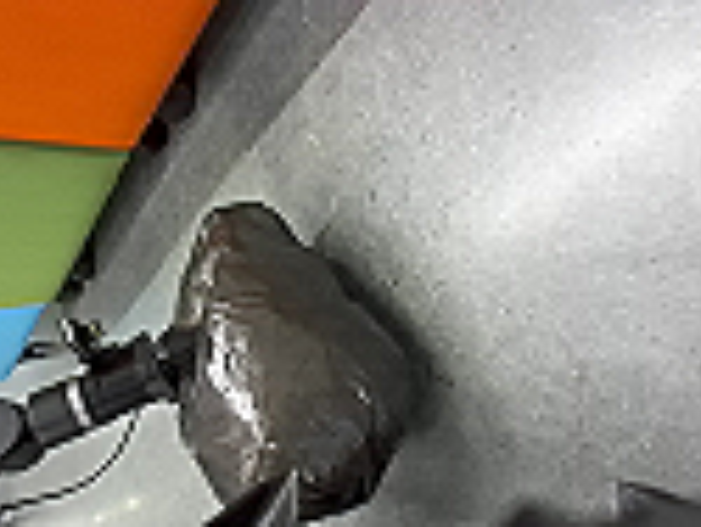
Input: Given 100 cm, is the trash bag near column 294, row 367 nearer the camera than that? (Y/N)
Output: Y
Input: 20 cm: is pixel column 563, row 299 farther than that from the camera? (Y/N)
Output: Y
Input: Could you work out the distance between the trash bag near column 294, row 367 and pixel column 479, row 395?
Output: ~19.2 cm
